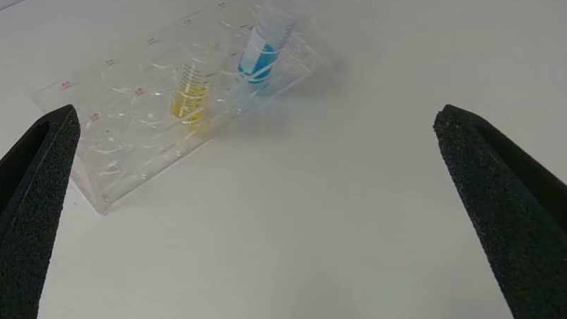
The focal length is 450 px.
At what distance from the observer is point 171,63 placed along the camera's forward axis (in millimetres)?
397

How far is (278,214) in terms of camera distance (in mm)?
366

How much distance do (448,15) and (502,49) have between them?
0.230ft

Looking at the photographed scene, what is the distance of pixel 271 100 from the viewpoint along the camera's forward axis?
1.404ft

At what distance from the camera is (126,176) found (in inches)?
13.42

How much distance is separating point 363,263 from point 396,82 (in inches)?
7.85

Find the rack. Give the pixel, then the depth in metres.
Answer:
(113,178), 0.332 metres

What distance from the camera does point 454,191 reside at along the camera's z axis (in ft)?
1.346

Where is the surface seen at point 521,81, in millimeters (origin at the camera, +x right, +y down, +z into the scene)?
(245, -83, 503)

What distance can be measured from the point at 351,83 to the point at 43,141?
15.31 inches

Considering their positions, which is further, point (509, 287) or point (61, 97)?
point (61, 97)

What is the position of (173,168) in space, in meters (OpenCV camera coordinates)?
(-0.091, 0.007, 0.369)

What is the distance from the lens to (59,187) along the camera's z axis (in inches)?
3.93

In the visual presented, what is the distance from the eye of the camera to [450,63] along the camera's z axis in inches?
19.71

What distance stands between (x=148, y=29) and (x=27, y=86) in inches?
5.23

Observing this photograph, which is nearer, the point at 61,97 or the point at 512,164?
the point at 512,164

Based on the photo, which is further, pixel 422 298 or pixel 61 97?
pixel 61 97

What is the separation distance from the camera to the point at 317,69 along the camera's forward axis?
460 mm
